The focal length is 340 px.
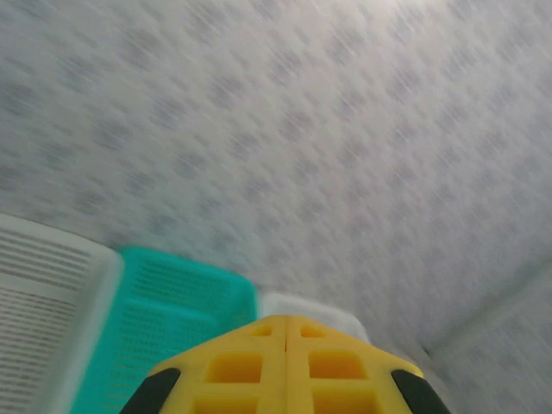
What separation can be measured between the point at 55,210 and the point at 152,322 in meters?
0.252

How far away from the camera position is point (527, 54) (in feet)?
1.686

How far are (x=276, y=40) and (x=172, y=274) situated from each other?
0.436 metres

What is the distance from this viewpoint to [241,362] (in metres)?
0.072

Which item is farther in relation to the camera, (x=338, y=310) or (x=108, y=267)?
(x=338, y=310)

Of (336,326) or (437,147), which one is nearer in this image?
(437,147)

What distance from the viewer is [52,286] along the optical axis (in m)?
0.553

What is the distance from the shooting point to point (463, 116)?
0.559m

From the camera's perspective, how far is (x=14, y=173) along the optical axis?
485 mm

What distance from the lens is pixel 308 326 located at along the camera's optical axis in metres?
0.084

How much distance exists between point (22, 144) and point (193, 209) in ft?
0.833

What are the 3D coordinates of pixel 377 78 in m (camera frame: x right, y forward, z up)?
(0.142, 0.494, 0.190)

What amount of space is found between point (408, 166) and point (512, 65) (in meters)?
0.215

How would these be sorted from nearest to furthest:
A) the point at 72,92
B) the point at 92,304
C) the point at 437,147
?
the point at 72,92 → the point at 92,304 → the point at 437,147

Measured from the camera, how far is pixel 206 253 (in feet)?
2.112

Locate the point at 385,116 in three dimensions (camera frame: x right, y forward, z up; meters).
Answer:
(0.166, 0.535, 0.144)

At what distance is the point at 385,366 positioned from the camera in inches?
2.55

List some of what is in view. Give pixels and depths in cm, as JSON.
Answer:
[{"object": "teal basket", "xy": [165, 320], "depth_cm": 62.9}]
